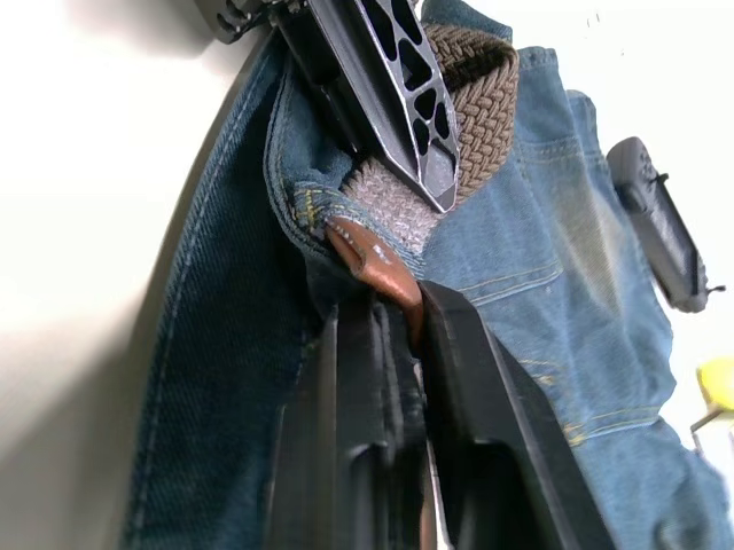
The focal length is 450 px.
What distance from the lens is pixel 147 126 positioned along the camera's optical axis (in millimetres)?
118

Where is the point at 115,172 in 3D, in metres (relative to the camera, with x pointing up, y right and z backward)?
(0.024, -0.062, -0.110)

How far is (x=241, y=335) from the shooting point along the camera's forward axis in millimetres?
111

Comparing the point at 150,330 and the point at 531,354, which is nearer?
the point at 150,330

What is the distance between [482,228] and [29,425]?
184 mm

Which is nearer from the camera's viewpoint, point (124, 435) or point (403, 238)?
point (124, 435)

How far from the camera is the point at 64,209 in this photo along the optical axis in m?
0.101

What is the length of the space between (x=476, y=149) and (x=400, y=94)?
0.138 ft

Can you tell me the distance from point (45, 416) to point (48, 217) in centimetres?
4.2

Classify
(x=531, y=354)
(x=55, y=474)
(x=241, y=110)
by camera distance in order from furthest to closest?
(x=531, y=354)
(x=241, y=110)
(x=55, y=474)

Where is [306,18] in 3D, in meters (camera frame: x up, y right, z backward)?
(0.062, -0.015, -0.112)

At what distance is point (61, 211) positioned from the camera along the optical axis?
0.100 metres

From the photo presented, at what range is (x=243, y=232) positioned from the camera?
0.120 m

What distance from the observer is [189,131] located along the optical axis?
126mm

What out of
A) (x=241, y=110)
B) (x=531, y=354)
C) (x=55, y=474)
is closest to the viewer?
(x=55, y=474)

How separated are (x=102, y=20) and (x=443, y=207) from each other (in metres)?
0.106

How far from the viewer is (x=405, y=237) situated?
0.134m

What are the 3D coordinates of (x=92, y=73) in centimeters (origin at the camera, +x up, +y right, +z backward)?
(4.9, -6.9, -11.2)

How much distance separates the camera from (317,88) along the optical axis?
0.404ft

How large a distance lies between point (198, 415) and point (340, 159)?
7.8cm

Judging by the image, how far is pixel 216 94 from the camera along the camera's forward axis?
135 mm

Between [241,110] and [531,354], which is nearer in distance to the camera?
[241,110]

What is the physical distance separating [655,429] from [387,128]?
0.864 ft
